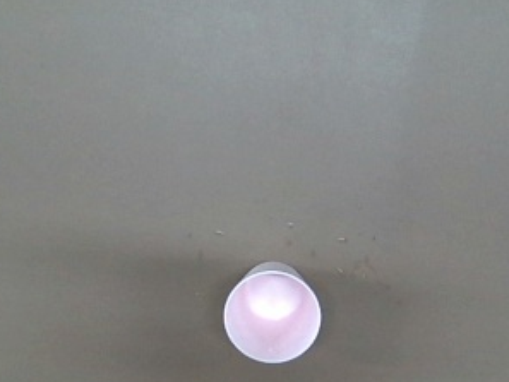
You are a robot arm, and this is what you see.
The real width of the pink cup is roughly 0.085 meters.
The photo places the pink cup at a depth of 0.611 meters.
